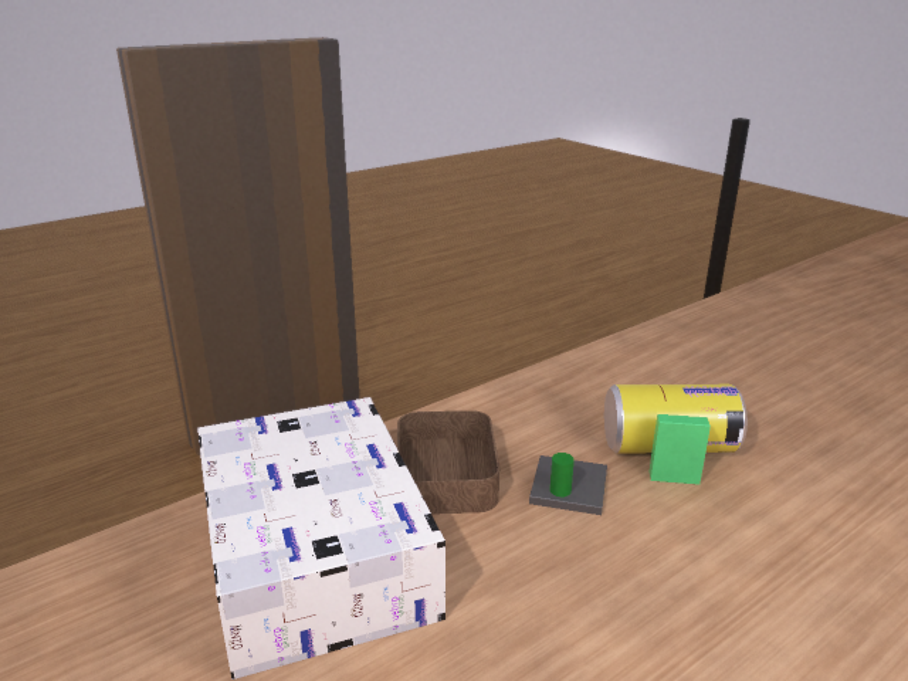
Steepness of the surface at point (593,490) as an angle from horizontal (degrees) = 0
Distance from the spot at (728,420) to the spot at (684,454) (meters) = 0.059
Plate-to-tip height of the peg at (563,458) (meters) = 0.034
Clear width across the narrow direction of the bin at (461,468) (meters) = 0.086
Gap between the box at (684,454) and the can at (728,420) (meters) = 0.008
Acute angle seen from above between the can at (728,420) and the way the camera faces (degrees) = 89
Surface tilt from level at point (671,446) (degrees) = 90
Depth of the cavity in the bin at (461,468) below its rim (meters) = 0.032
